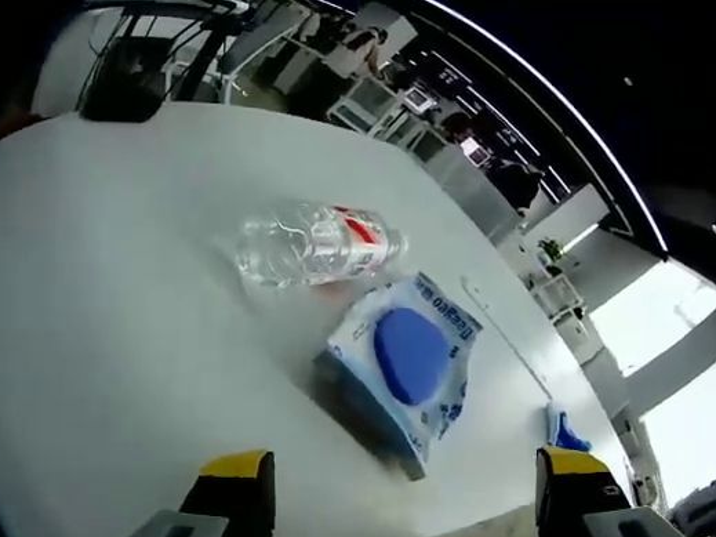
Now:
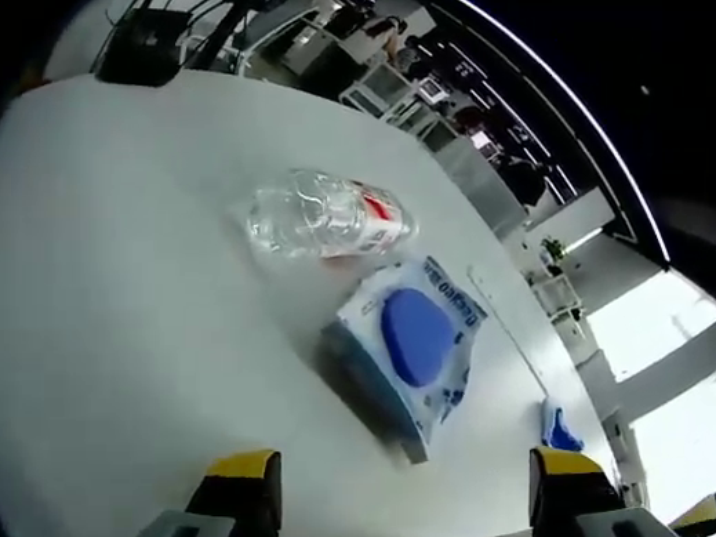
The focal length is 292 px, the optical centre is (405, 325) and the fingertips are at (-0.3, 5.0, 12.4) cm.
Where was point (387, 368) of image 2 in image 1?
[381, 390]
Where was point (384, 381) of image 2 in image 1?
[377, 405]
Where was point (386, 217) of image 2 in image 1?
[372, 240]
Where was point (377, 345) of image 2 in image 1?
[370, 368]
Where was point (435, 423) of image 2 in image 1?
[432, 439]
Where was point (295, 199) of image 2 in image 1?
[280, 232]
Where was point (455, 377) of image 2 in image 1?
[453, 392]
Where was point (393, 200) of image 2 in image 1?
[379, 222]
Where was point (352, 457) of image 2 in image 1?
[349, 476]
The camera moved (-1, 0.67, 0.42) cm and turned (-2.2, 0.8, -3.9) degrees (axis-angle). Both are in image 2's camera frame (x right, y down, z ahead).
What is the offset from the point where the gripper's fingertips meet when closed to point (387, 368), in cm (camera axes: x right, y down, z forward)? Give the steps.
In image 1: (381, 390)
Lens distortion: small
Corrected for the turn = (381, 390) rotated by (2.2, -0.8, 3.9) degrees = (373, 377)
Disparity in x = 373 - 387 = -14 px
Pixels from centre = 373 - 405 = -32 px
Depth = (focal length * move right - pixels from centre * move ahead) / disparity = (292 * (-1) - (-32) * 0.42) / (-14) = (-292 - (-13.44)) / (-14) = -278.56 / (-14) = 19.9 cm
Right of the camera = (x - centre x) * depth / focal length = (387 - 405) * 19.9 / 292 = -1.2 cm
Down from the camera = (y - centre y) * depth / focal length = (368 - 325) * 19.9 / 292 = 2.9 cm
Offset = (right, down, depth) - fingertips = (-1.2, 2.9, 19.9) - (-0.3, 5.0, 12.4) = (-0.9, -2.1, 7.5) cm
Is that point where the fingertips would close? no
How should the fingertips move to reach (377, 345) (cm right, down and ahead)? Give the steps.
In image 1: (370, 368)
Lens distortion: small
Corrected for the turn = (370, 368) rotated by (2.2, -0.8, 3.9) degrees = (364, 354)
Disparity in x = 364 - 377 = -13 px
Pixels from centre = 364 - 405 = -41 px
Depth = (focal length * move right - pixels from centre * move ahead) / disparity = (292 * (-1) - (-41) * 0.42) / (-13) = (-292 - (-17.22)) / (-13) = -274.78 / (-13) = 21.1 cm
Right of the camera = (x - centre x) * depth / focal length = (377 - 405) * 21.1 / 292 = -2.0 cm
Down from the camera = (y - centre y) * depth / focal length = (345 - 325) * 21.1 / 292 = 1.4 cm
Offset = (right, down, depth) - fingertips = (-2.0, 1.4, 21.1) - (-0.3, 5.0, 12.4) = (-1.7, -3.6, 8.7) cm
Is that point where the fingertips would close? no
